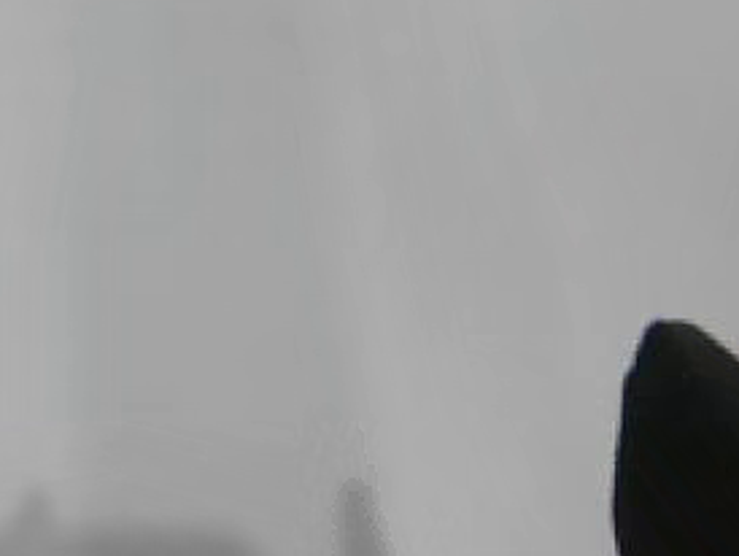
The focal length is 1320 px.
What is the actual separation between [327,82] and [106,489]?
0.396ft

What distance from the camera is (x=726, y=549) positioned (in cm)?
10.0

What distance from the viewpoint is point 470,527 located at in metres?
0.284

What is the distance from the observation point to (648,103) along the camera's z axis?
1.131 feet

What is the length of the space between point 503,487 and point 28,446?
10.1 centimetres

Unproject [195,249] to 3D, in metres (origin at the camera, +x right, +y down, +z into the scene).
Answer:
(-0.041, -0.007, 0.312)

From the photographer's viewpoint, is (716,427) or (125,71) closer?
(716,427)

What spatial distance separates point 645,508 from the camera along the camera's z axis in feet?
0.382

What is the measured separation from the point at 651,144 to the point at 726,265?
3.7 cm

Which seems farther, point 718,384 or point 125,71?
point 125,71

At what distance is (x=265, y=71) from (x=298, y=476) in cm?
11.1

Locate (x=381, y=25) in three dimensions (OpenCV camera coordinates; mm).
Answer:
(3, -68, 351)

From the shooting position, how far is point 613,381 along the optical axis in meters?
0.303

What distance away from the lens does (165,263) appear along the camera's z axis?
30.9 centimetres

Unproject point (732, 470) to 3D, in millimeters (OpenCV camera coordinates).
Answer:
(26, 14, 100)

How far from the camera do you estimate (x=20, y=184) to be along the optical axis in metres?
0.317

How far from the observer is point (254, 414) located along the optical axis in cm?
29.2

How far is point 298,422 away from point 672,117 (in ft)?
0.424

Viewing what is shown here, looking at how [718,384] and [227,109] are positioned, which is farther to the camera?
[227,109]

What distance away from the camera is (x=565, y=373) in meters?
0.304

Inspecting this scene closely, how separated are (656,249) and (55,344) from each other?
143 millimetres
